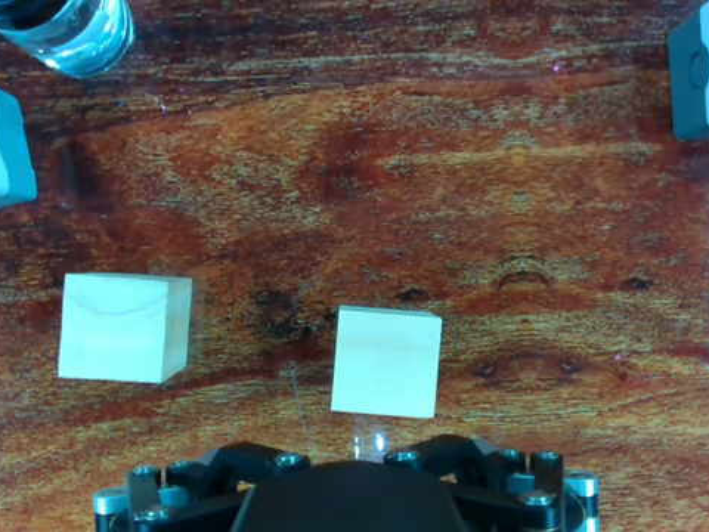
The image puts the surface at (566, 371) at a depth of 44.1 centimeters.
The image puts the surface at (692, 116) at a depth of 41.5 centimeters.
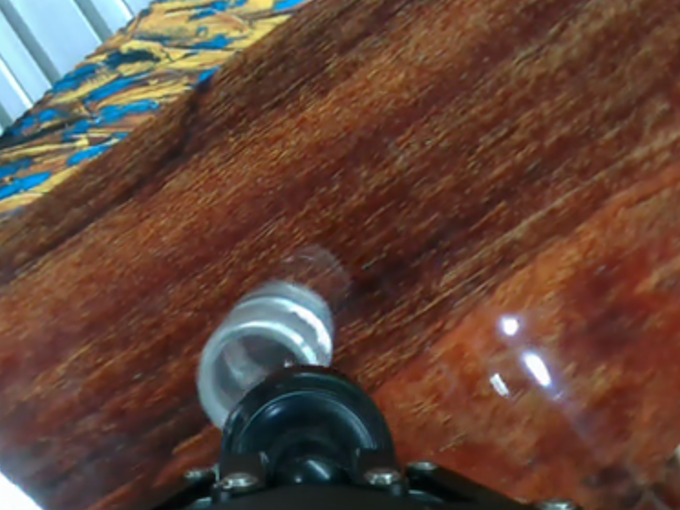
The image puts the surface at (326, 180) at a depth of 48.0 centimeters.
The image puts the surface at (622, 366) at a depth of 49.2 centimeters.
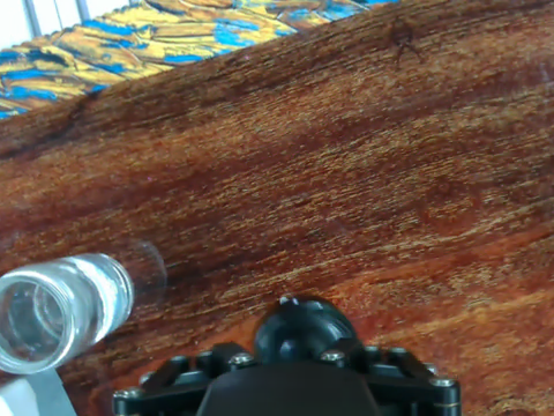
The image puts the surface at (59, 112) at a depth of 40.0 centimeters.
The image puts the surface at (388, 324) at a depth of 39.2 centimeters.
